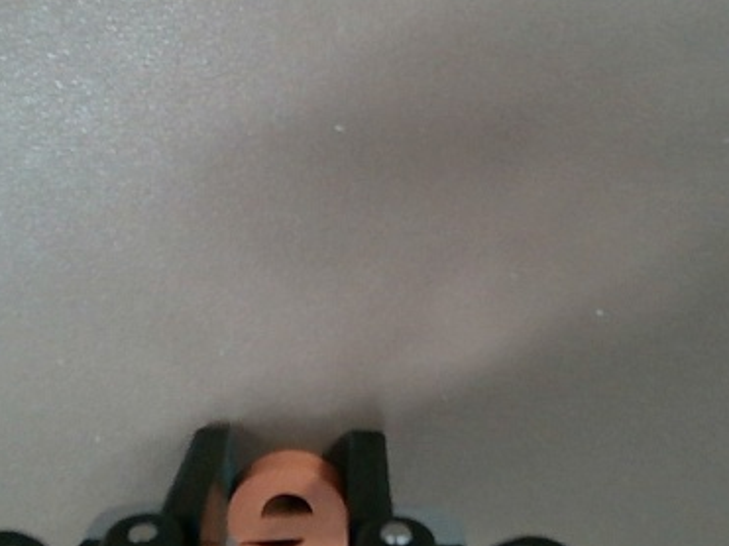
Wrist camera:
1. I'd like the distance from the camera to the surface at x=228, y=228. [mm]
Roughly 150 millimeters from the viewpoint.
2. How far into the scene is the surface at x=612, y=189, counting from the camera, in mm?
The depth is 147 millimeters.
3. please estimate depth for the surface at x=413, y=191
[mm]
148 millimeters or so.
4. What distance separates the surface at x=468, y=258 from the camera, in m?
I'd say 0.150 meters.
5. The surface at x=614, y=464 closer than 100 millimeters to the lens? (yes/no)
No
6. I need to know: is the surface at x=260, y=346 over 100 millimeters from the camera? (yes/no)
Yes
